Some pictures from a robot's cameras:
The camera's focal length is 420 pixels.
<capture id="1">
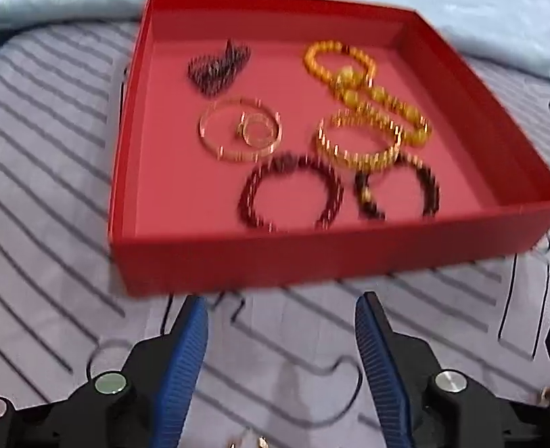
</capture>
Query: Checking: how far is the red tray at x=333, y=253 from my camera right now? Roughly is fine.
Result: ~7 inches.
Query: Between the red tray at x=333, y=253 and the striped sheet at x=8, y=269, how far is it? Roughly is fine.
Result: ~6 inches.
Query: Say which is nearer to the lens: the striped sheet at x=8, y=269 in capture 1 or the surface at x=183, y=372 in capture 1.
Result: The surface at x=183, y=372 in capture 1.
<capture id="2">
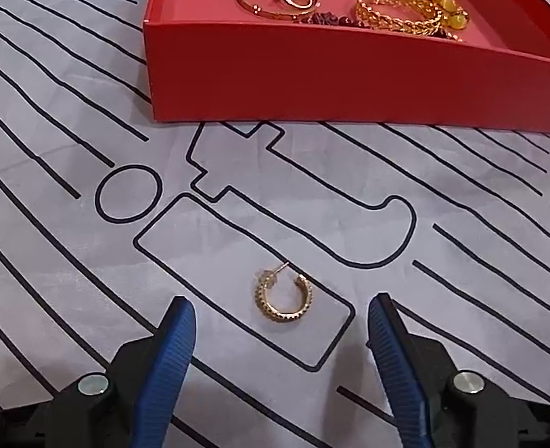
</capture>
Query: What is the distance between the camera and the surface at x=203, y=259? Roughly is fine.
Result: ~6 inches.
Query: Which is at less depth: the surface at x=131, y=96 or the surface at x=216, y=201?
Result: The surface at x=216, y=201.
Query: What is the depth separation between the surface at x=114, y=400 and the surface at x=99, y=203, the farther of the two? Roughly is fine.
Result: ~3 inches.
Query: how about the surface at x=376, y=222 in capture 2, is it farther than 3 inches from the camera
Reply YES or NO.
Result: YES.
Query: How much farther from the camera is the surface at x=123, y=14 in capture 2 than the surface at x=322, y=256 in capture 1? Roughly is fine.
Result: 1 inch.
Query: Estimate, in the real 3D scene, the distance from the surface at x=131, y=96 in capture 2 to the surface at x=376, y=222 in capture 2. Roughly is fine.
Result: ~5 inches.
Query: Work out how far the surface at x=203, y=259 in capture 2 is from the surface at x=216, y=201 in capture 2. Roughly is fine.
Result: ~1 inch.
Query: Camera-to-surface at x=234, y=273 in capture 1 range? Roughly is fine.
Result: ~7 inches.
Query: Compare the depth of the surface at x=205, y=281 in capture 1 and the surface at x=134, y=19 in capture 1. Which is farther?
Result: The surface at x=134, y=19 in capture 1.
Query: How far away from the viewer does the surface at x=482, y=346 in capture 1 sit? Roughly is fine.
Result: ~8 inches.
